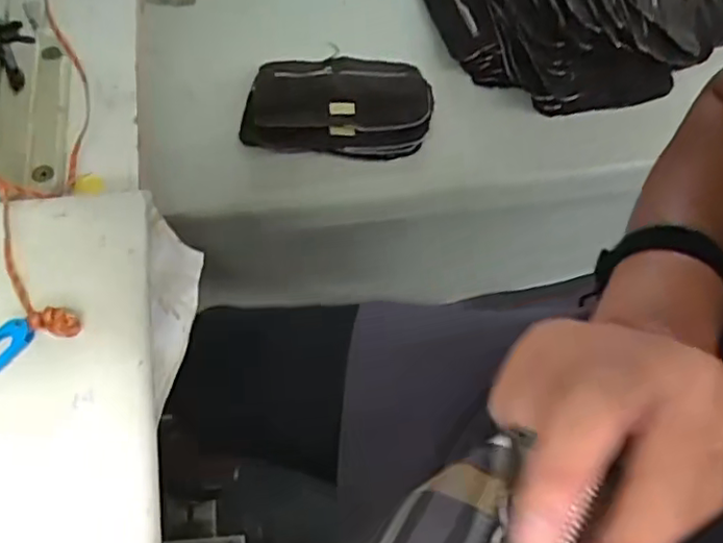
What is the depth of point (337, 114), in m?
0.75
